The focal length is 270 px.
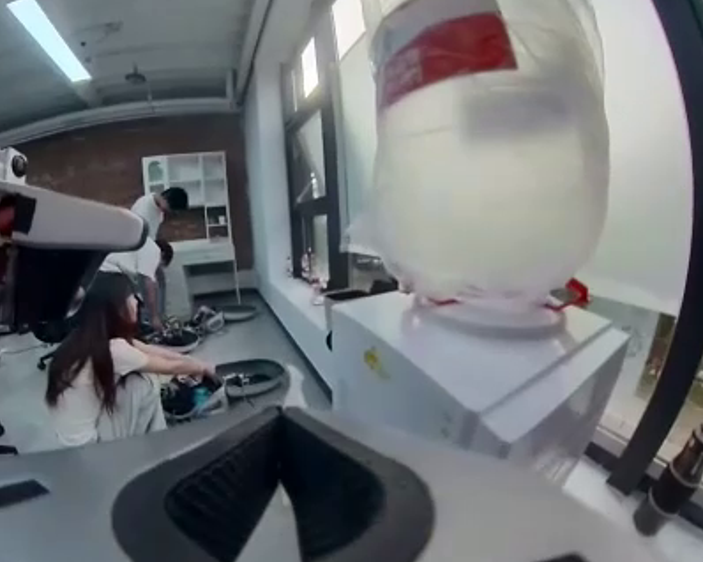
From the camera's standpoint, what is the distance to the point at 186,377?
4.170ft

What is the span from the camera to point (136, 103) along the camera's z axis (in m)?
2.106

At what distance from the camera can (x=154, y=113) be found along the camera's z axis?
7.704 ft

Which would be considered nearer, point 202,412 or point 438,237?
point 438,237

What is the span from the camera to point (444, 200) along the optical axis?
23.5 cm

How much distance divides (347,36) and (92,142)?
10.807 ft

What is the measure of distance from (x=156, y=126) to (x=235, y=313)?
2.619 meters

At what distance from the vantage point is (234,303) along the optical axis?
3073 mm

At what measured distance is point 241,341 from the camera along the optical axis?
2.126 metres

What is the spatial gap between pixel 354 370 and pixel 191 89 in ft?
12.961

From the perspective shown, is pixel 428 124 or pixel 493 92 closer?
pixel 493 92

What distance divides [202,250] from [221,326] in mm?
1139

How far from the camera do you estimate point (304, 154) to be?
2328 millimetres

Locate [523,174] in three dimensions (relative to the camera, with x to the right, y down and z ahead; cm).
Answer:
(13.7, -8.1, 19.3)

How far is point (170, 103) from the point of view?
231.8 cm

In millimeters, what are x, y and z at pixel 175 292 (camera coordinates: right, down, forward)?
(-1984, 140, 2606)

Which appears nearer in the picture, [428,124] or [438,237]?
[428,124]

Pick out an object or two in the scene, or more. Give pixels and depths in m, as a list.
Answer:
- jug (483,115): 0.190 m
